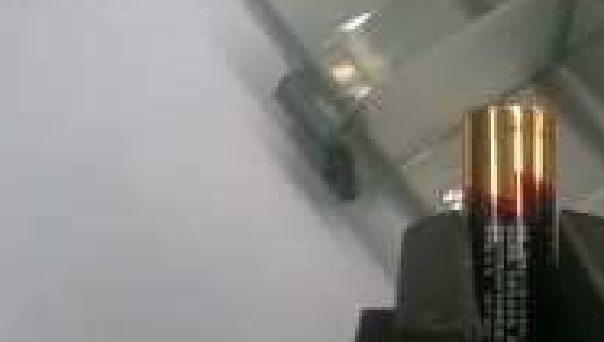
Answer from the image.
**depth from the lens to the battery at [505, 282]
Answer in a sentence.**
Seen from the camera, the battery at [505, 282] lies at a depth of 8.9 cm.

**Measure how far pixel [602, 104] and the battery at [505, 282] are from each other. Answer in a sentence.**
The vector from pixel [602, 104] to the battery at [505, 282] has a length of 11.6 cm.

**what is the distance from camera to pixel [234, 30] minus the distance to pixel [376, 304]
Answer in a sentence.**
Taking pixel [376, 304] as the reference, pixel [234, 30] is farther away by 4.5 cm.

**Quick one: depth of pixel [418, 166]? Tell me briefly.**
The camera is separated from pixel [418, 166] by 19.1 cm.

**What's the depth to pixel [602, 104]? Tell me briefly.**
The distance between the lens and pixel [602, 104] is 18.5 cm.

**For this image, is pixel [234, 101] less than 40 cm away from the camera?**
Yes

